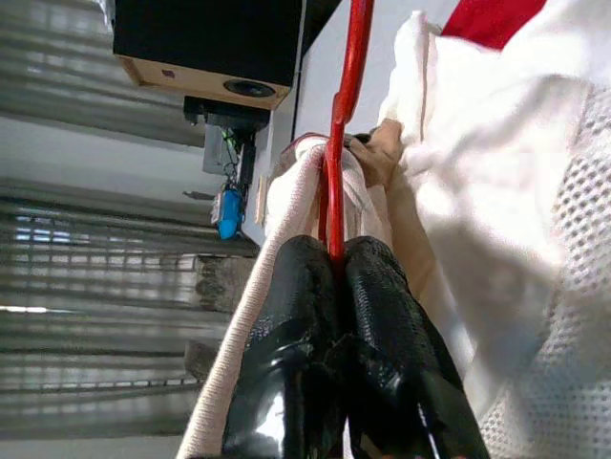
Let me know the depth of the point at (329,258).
3.3 inches

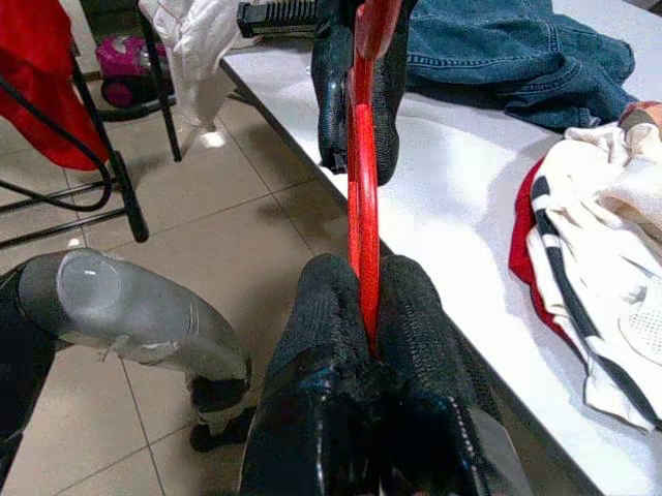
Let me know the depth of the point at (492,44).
17.2 inches

